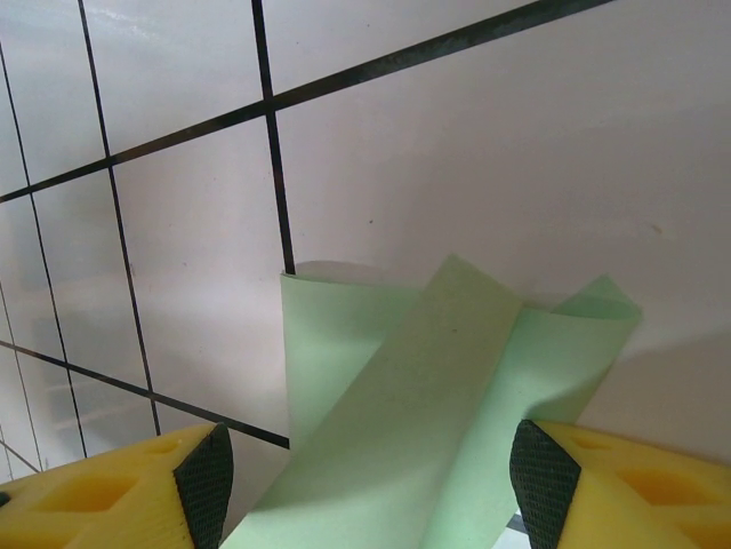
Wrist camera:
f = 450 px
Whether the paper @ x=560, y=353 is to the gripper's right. Yes
